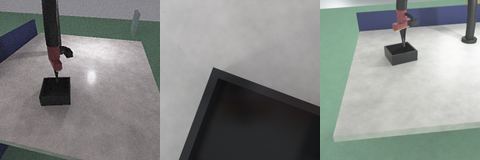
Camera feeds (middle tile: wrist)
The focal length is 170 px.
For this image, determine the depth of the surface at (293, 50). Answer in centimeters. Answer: Around 18.8cm.
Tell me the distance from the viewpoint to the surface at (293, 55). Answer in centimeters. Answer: Around 18.8cm.
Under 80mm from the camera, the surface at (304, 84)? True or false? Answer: False.
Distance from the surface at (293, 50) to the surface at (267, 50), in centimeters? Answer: Around 2.9cm.
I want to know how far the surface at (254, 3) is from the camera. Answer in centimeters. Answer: Around 18.8cm.
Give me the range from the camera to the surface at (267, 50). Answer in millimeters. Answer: Around 188mm.
